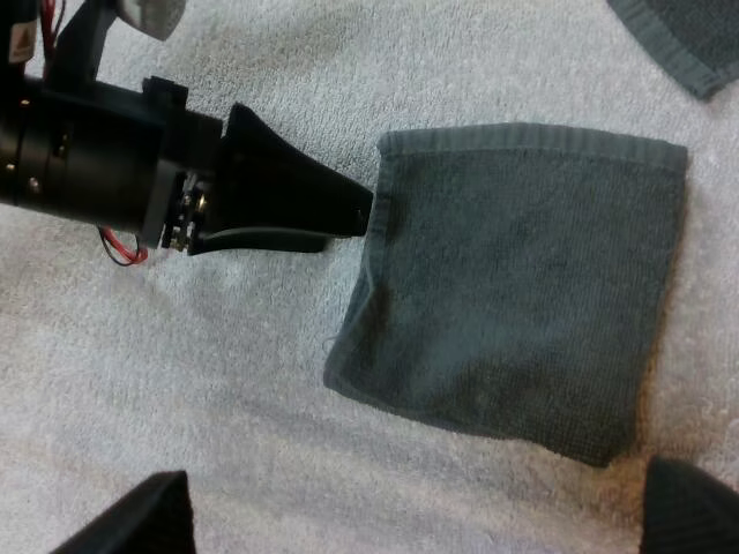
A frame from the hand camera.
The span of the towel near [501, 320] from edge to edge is 6in.
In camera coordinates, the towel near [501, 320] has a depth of 13in.
